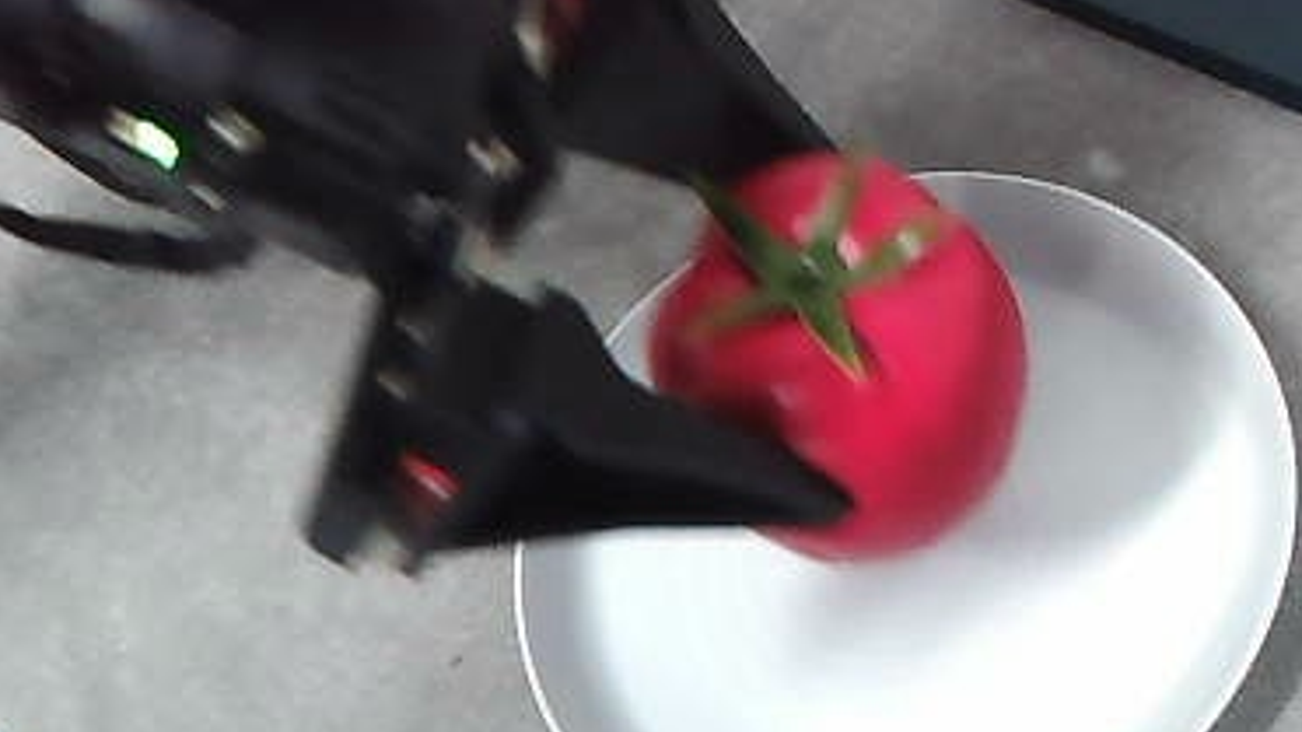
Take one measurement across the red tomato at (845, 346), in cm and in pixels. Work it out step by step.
Real span ≈ 7.9 cm
Edges: (727, 192), (968, 506)
Span in pixels = √((968 − 727)² + (506 − 192)²) = 396 px
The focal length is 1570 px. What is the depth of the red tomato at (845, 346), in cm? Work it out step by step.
Depth = focal length × real span ÷ span in pixels = 1570 × 7.9 ÷ 396 = 31.3 cm
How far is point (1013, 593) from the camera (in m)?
0.365
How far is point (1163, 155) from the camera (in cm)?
40.0
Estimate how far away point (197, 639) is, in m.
0.444
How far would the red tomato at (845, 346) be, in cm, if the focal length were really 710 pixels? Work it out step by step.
Depth = focal length × real span ÷ span in pixels = 710 × 7.9 ÷ 396 = 14.2 cm
